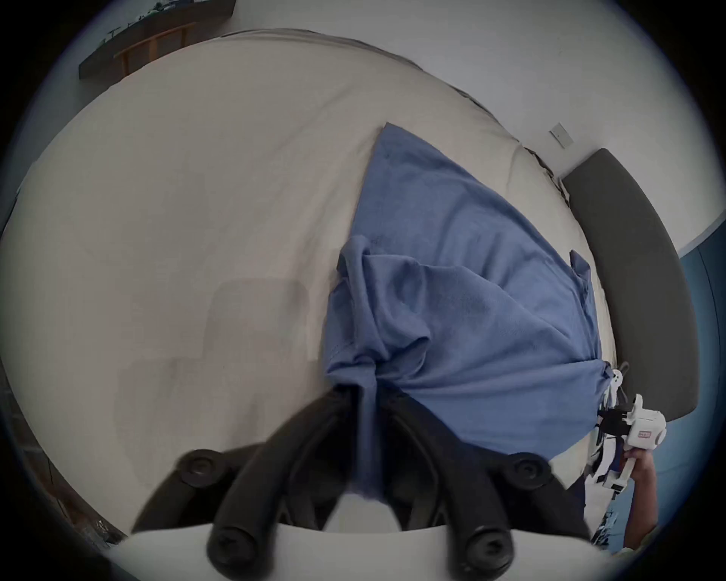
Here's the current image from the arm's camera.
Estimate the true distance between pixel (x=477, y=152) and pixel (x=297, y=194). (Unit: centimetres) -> 35.6 cm.
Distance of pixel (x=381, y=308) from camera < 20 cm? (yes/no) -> Yes.
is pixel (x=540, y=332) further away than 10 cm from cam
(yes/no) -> Yes.
